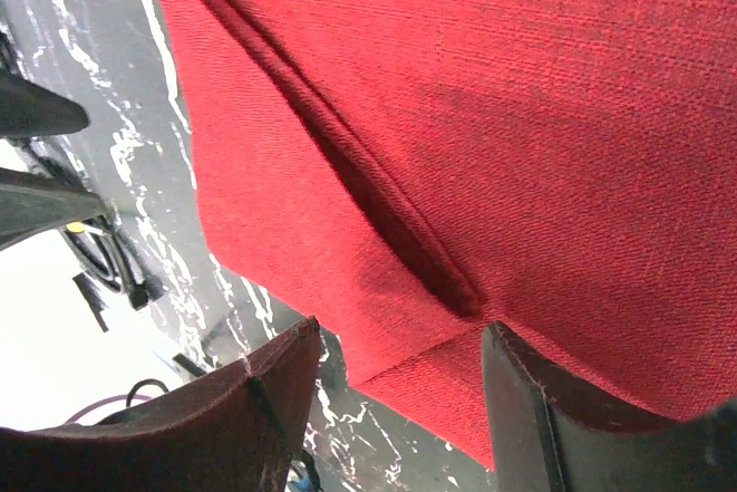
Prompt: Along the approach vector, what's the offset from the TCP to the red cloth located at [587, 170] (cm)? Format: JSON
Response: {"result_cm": 1.2}

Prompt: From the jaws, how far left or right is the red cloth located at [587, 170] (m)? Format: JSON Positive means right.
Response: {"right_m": 0.048}

